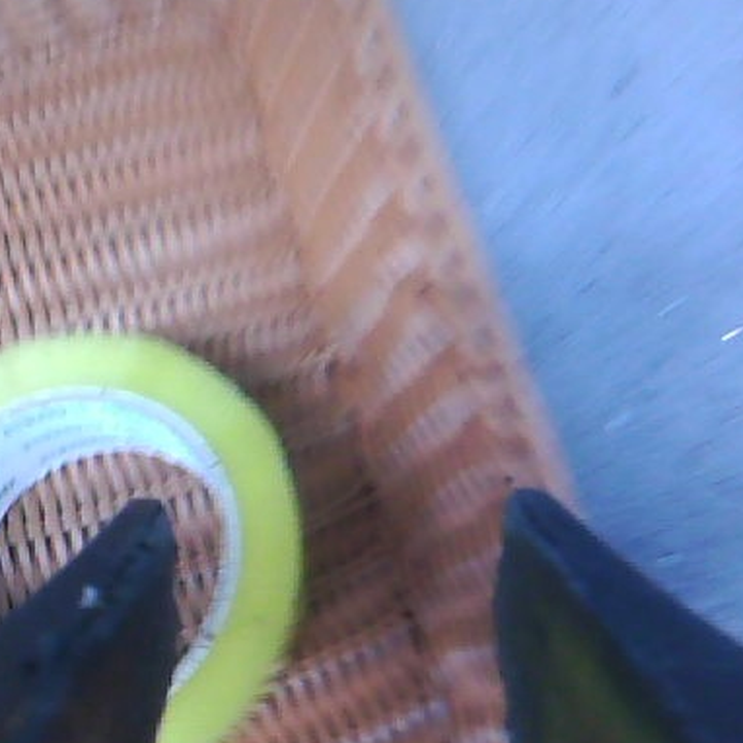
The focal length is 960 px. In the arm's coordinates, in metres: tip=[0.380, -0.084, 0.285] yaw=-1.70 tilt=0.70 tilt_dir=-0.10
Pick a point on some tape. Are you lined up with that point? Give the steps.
Tape: pixel (51, 403)
Where the gripper would land if it went straight down: (322, 644)
Offset right in the picture ≈ -0.066 m
Offset up in the picture ≈ 0.052 m
Picture right, in the arm's axes = (cos(yaw), sin(yaw)) = (cos(-1.70), sin(-1.70)) = (-0.129, -0.992)
Picture up, in the arm's axes = (-sin(yaw), cos(yaw)) = (0.992, -0.129)
Move = offset right × picture right + offset up × picture up = -0.066 × (-0.129, -0.992) + 0.052 × (0.992, -0.129) = (0.060, 0.059) m
New position = tip + move = (0.380, -0.084) + (0.060, 0.059) = (0.440, -0.025) m
Length of the move = √(0.060² + 0.059²) = 0.084 m
Lined up (within 0.02 m)? 0.084 ≥ 0.02, so no
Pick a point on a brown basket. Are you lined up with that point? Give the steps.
Brown basket: pixel (0, 127)
Where the gripper would land if it went straight down: (322, 644)
Offset right in the picture ≈ -0.106 m
Offset up in the picture ≈ 0.153 m
Picture right, in the arm's axes = (cos(yaw), sin(yaw)) = (cos(-1.70), sin(-1.70)) = (-0.129, -0.992)
Picture up, in the arm's axes = (-sin(yaw), cos(yaw)) = (0.992, -0.129)
Move = offset right × picture right + offset up × picture up = -0.106 × (-0.129, -0.992) + 0.153 × (0.992, -0.129) = (0.165, 0.085) m
New position = tip + move = (0.380, -0.084) + (0.165, 0.085) = (0.545, 0.001) m
Length of the move = √(0.165² + 0.085²) = 0.186 m
Lined up (within 0.02 m)? 0.186 ≥ 0.02, so no
